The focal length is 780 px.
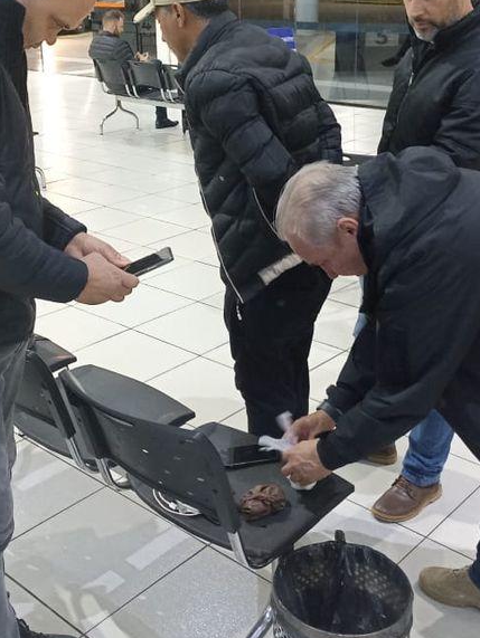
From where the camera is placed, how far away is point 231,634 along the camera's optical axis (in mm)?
2041

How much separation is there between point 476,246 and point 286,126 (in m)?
0.94

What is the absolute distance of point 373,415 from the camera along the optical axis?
148cm

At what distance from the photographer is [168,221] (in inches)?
209

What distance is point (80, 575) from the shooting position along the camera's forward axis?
224cm

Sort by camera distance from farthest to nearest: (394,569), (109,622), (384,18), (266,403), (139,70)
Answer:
(384,18), (139,70), (266,403), (109,622), (394,569)

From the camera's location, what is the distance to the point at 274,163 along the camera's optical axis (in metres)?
2.02

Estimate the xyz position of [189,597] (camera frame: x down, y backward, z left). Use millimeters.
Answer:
(739, -2156, 135)

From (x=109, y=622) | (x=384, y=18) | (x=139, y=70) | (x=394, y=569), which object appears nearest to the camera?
(x=394, y=569)

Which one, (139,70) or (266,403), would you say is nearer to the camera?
(266,403)

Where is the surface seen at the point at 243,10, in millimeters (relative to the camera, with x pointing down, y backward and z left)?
(-4208, -10364, -45)

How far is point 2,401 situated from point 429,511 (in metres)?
1.42

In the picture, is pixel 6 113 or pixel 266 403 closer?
pixel 6 113

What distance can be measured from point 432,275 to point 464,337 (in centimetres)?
14

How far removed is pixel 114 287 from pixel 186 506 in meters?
0.55

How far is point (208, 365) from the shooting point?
337 cm

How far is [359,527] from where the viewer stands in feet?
7.85

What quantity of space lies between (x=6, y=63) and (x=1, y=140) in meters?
0.14

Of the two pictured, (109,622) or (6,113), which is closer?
(6,113)

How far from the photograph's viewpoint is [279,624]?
5.39 feet

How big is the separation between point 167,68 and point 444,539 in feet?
20.1

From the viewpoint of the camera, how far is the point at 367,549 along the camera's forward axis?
1.75 metres

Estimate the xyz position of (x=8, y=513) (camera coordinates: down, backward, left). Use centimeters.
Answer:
(39, -161, 47)
